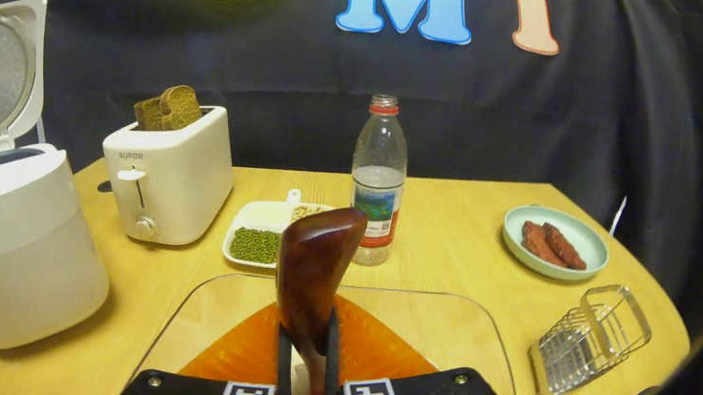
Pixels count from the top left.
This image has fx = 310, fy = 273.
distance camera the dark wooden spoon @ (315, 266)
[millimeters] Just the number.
93
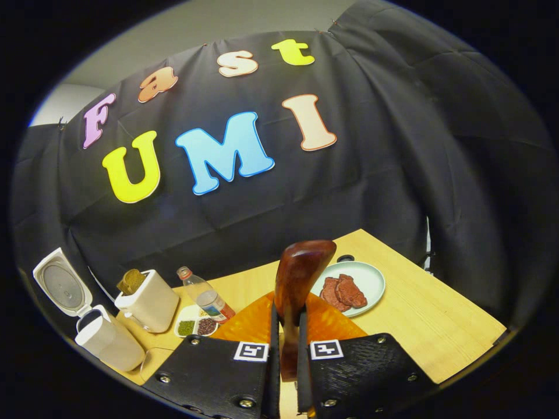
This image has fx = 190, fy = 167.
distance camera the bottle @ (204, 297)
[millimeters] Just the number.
344
